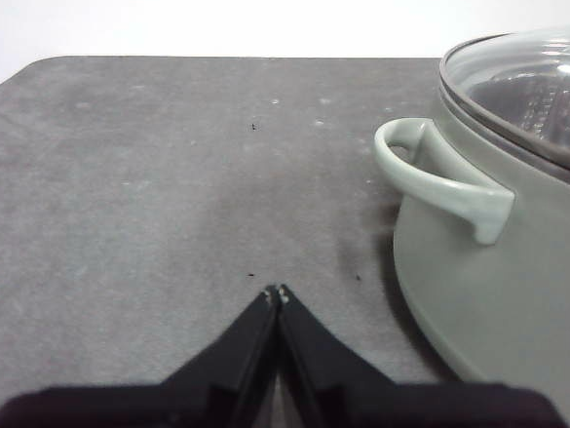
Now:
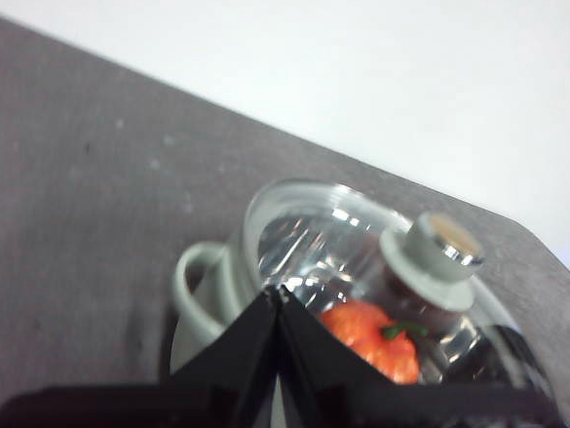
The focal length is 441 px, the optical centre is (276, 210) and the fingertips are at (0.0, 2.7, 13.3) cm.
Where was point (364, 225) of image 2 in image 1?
out of view
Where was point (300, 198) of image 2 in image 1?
[496, 63]
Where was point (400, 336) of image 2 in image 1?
out of view
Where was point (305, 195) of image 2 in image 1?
[501, 56]
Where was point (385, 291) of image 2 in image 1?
out of view
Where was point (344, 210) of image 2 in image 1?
out of view
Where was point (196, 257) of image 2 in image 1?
[394, 132]
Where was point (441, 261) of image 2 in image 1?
out of view
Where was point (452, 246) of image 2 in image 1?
out of view
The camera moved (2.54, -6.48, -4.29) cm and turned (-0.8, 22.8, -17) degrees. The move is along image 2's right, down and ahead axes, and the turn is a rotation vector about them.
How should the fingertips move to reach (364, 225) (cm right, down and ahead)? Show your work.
Match in image 1: out of view, so can't triangulate
Estimated depth: about 38.7 cm
Right of the camera = (x - centre x) * depth / focal length = (364 - 276) * 38.7 / 441 = 7.7 cm
Down from the camera = (y - centre y) * depth / focal length = (225 - 210) * 38.7 / 441 = 1.3 cm
Offset = (right, down, depth) - fingertips = (7.7, 1.3, 38.7) - (0.0, 2.7, 13.3) = (7.7, -1.4, 25.4) cm
If I closed now, would that point be between the fingertips? no
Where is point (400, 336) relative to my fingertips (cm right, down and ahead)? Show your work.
Match in image 1: out of view, so can't triangulate
Estimated depth: about 31.5 cm
Right of the camera = (x - centre x) * depth / focal length = (400 - 276) * 31.5 / 441 = 8.9 cm
Down from the camera = (y - centre y) * depth / focal length = (336 - 210) * 31.5 / 441 = 9.0 cm
Offset = (right, down, depth) - fingertips = (8.9, 9.0, 31.5) - (0.0, 2.7, 13.3) = (8.9, 6.3, 18.2) cm
If I closed now, would that point be between the fingertips? no
